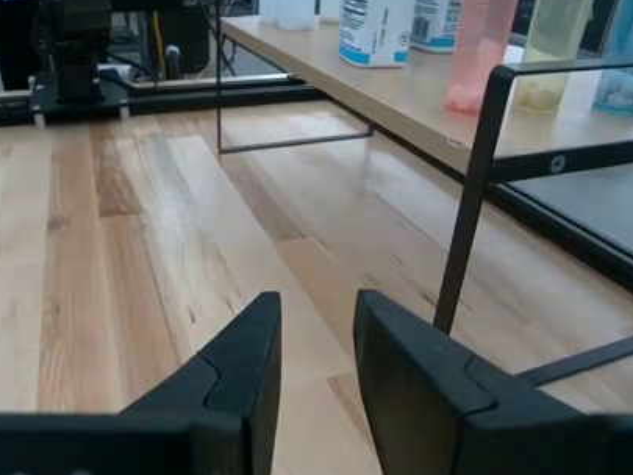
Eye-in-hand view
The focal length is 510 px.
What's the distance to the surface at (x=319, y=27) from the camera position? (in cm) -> around 47.0 centimeters
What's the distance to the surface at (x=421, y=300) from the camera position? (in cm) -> around 36.7 centimeters
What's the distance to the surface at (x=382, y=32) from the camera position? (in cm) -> around 32.5 centimeters
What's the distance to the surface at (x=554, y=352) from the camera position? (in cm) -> around 33.2 centimeters
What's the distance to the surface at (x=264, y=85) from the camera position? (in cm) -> around 78.4 centimeters
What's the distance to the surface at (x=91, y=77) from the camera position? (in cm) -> around 64.1 centimeters
